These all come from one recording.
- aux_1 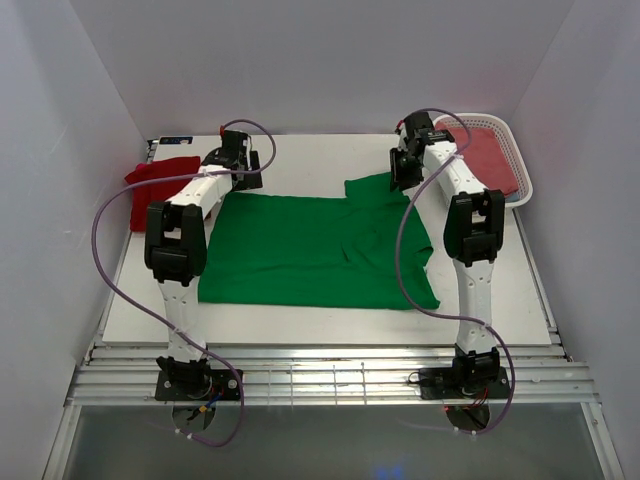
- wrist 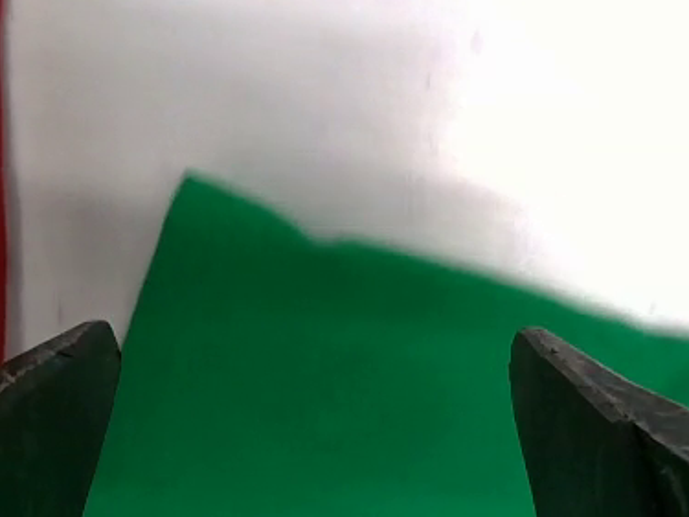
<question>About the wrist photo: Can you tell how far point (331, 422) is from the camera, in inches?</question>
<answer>8.2 in</answer>
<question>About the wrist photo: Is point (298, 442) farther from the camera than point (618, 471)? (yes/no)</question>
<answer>yes</answer>
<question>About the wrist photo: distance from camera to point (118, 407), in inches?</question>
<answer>8.4 in</answer>
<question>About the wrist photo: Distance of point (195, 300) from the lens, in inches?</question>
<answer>8.1 in</answer>
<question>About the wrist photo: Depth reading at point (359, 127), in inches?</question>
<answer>7.7 in</answer>
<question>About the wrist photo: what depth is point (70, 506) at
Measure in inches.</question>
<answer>5.0 in</answer>
